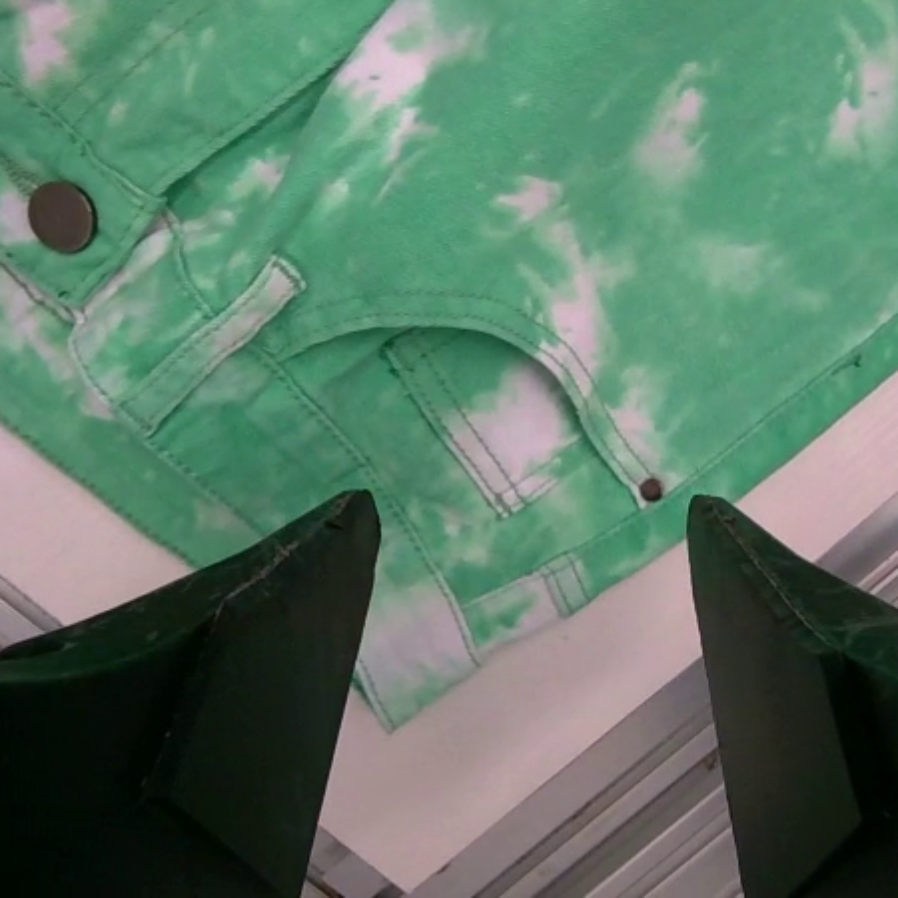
[request] Can you confirm the jaws are lined up with the trousers located at (x=633, y=180) to within 4 centimetres?
[reply] Yep.
[request] Along the approach direction, how far is the trousers located at (x=633, y=180) past the fingertips? Round it. Write numbers in words.
[reply] Eleven centimetres.
